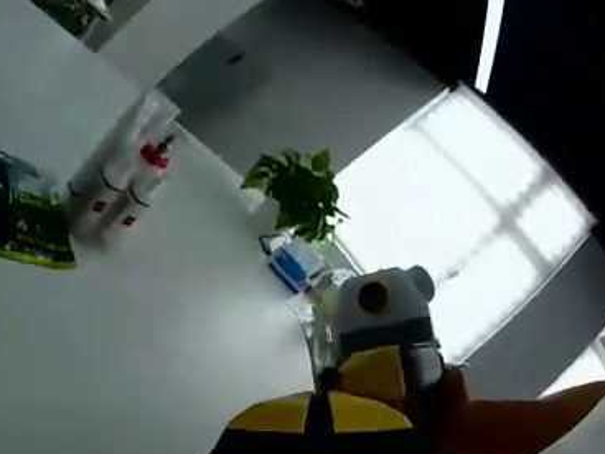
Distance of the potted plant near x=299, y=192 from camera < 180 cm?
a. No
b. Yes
b
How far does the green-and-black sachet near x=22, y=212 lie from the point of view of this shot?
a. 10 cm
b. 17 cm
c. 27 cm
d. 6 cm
c
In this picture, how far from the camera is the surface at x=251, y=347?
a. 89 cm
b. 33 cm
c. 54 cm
c
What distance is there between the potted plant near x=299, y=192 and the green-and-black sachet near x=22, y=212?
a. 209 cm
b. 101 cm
b
